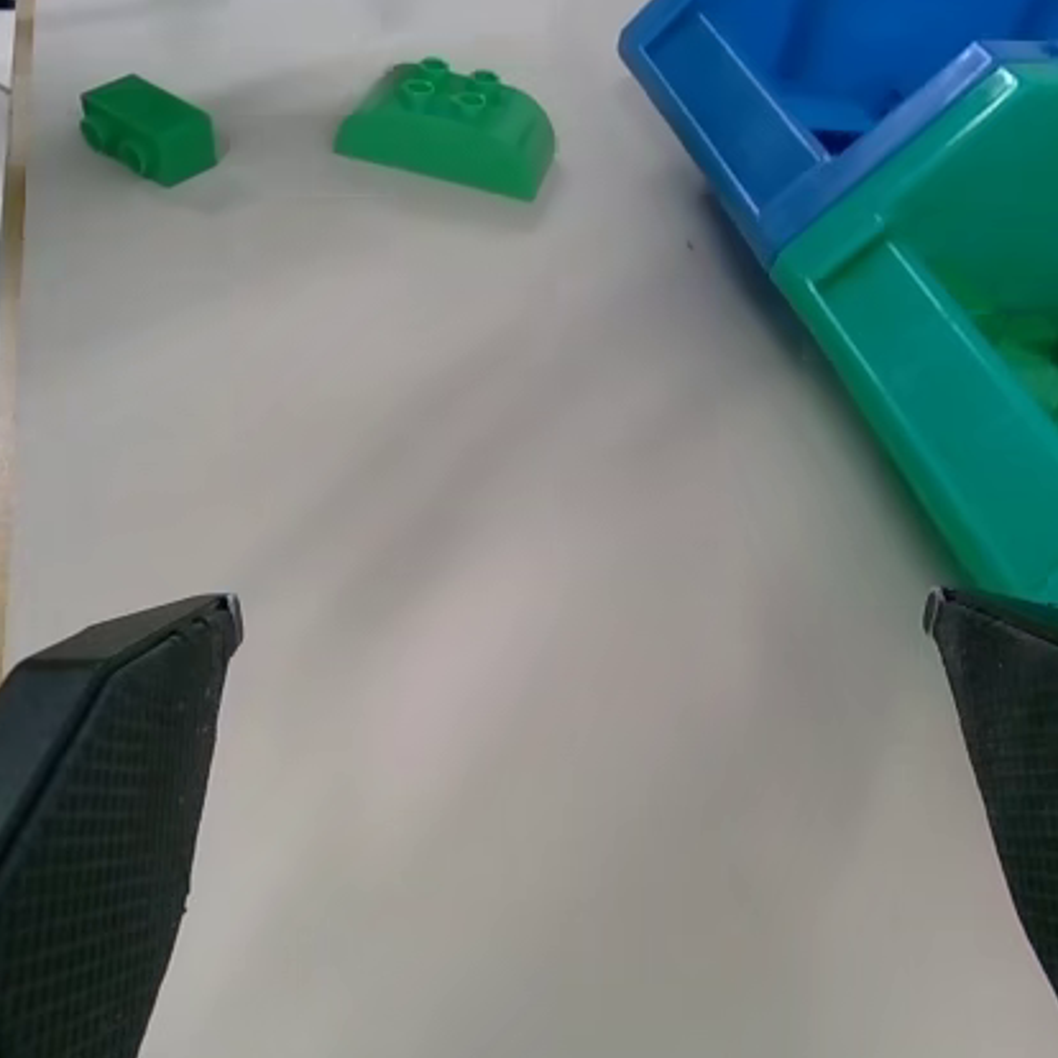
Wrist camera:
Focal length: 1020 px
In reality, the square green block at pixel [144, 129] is 2.4 cm wide.
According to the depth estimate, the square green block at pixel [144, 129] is 27.3 cm from the camera.
